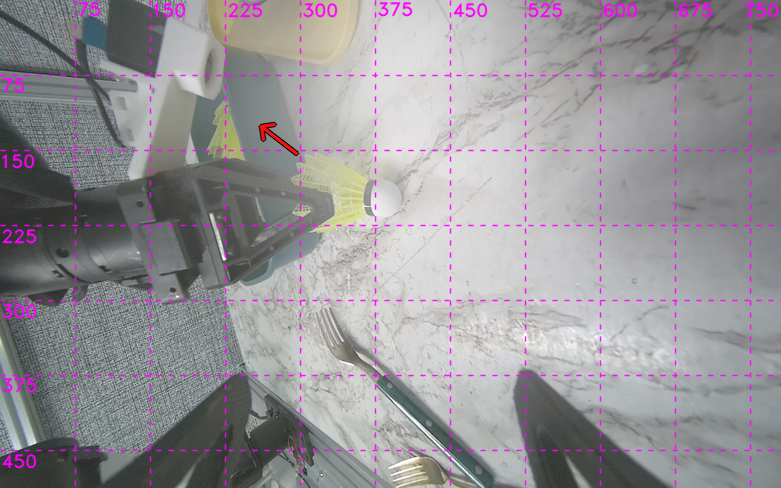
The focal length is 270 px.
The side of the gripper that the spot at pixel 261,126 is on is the left.
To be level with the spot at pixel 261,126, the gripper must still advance 22.4 cm.
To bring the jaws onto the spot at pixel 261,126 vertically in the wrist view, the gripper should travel 5.8 cm up.
